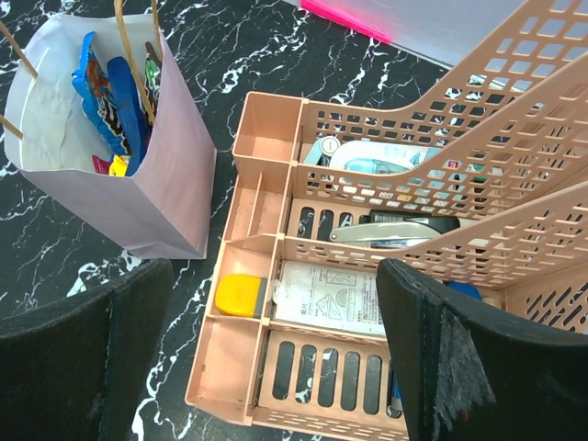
[request] Is the bag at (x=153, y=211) left or right of the gripper, and by how much?
[reply] left 10.3cm
[request] Find the left/right offset of the yellow eraser at (x=240, y=296) relative to the tips of the gripper.
[reply] left 4.4cm
[request] What forward advance puts the fingertips level with the organiser at (x=300, y=377)?
[reply] 3.5cm
[request] How far ahead along the tool axis is the bag from the TCP?
[reply] 11.1cm
[request] Work out how far left or right the organiser at (x=300, y=377) is from the claw.
[reply] right 1.5cm
[request] How far forward along the tool axis does the yellow eraser at (x=240, y=296) sit relative to the gripper's fingertips?
[reply] 9.2cm
